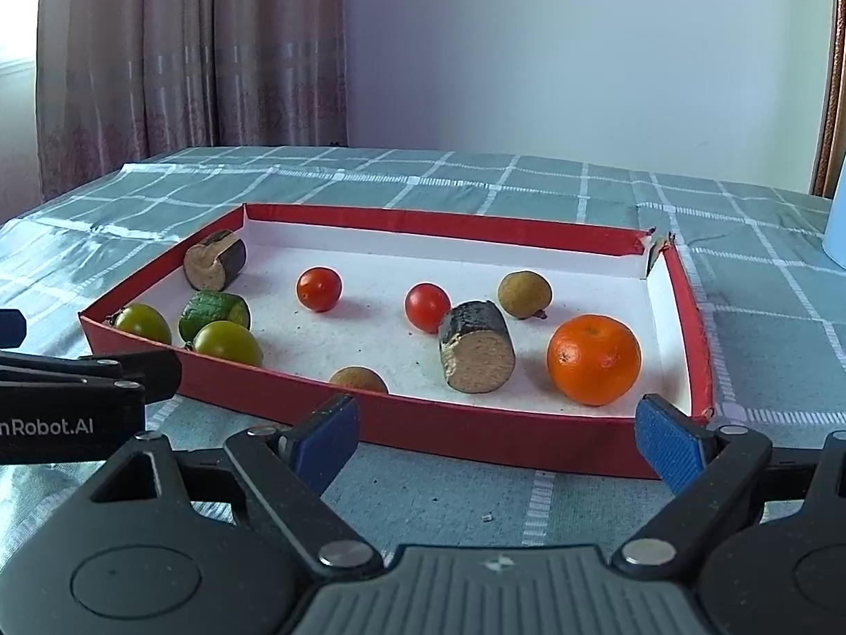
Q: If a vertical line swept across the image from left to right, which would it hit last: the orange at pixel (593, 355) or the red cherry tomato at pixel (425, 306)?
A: the orange
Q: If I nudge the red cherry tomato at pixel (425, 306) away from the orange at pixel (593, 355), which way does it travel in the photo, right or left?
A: left
